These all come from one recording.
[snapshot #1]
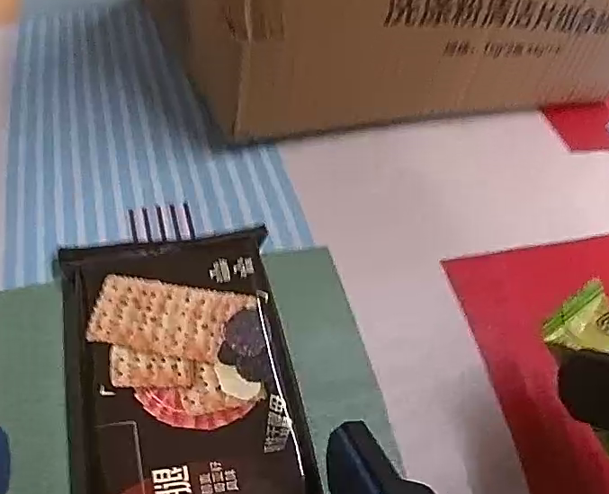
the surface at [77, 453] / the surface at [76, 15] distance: 22.4 centimeters
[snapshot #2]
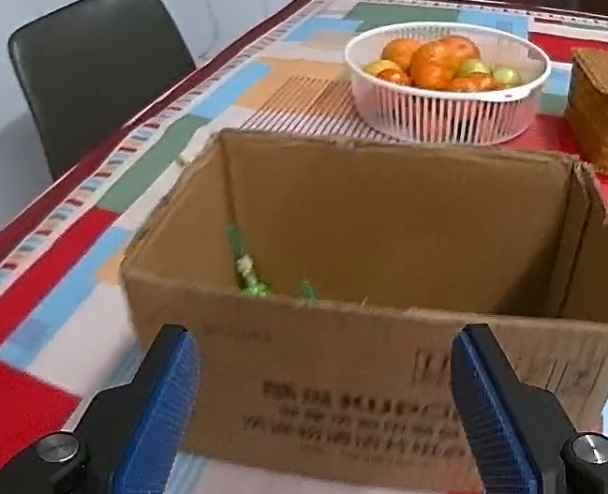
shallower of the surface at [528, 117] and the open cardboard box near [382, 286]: the open cardboard box near [382, 286]
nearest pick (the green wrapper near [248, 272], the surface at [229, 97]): the green wrapper near [248, 272]
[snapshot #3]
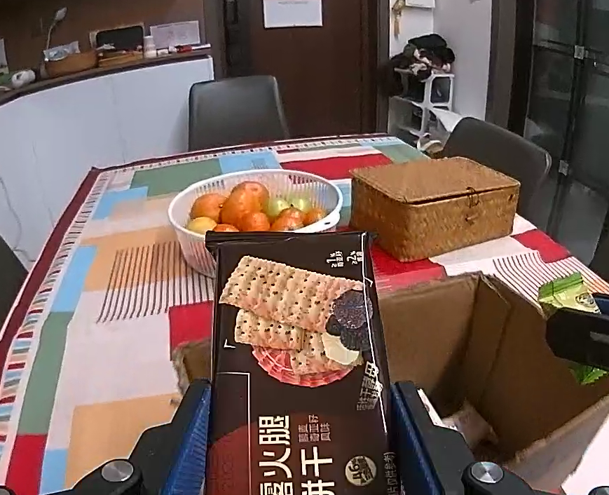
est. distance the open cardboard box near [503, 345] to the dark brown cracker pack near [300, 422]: 25.4 centimeters
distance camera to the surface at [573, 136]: 152.6 centimeters
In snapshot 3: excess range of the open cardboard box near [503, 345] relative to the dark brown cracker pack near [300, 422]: 19.9 centimeters
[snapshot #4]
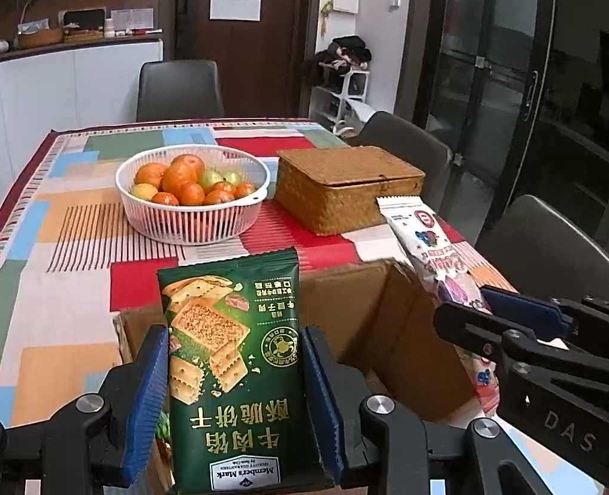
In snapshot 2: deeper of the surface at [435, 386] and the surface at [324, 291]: the surface at [324, 291]
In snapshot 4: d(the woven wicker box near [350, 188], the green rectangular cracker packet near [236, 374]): 50.6 centimeters
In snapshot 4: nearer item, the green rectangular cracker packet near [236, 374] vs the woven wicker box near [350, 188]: the green rectangular cracker packet
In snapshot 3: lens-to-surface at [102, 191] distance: 93.4 centimeters
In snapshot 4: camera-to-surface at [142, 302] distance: 42.4 centimeters
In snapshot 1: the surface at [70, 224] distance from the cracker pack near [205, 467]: 9.5 centimeters
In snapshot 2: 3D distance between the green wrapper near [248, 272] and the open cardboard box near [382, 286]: 9.6 centimeters
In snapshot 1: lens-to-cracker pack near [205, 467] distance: 11.5 centimeters
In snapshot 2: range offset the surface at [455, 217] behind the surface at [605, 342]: 14.9 centimeters
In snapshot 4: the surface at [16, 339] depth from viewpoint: 32.6 centimeters
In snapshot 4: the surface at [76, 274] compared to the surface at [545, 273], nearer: the surface at [76, 274]
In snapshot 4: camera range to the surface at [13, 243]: 45.5 centimeters
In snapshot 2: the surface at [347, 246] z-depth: 39.4 centimeters
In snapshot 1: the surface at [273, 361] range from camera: 13.5 centimeters
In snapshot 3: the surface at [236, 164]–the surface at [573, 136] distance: 141.2 centimeters
